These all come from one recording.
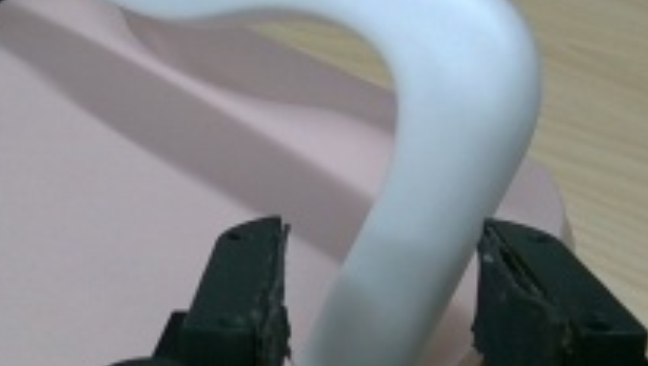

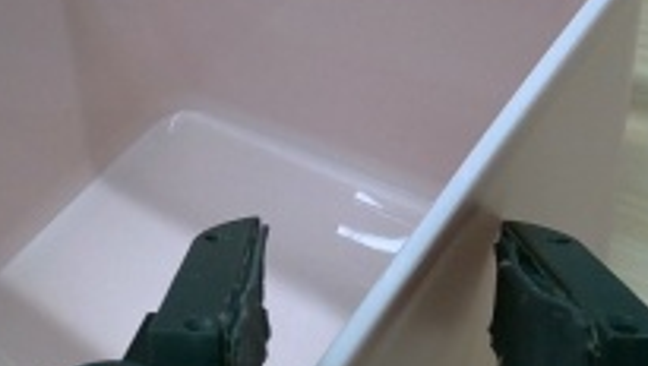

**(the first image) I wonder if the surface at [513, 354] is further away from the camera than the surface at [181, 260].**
nope

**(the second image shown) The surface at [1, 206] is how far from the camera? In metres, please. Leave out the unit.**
0.268

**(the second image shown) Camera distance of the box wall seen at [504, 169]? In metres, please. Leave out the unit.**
0.088

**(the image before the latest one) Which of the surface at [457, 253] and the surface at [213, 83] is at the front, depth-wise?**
surface at [457, 253]

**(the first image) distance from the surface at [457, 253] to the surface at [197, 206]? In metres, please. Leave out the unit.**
0.096

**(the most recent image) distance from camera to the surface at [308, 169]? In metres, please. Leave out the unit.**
0.273

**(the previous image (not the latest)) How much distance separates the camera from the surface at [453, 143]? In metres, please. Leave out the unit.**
0.097

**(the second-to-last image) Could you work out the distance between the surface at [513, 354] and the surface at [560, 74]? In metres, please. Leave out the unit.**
0.347

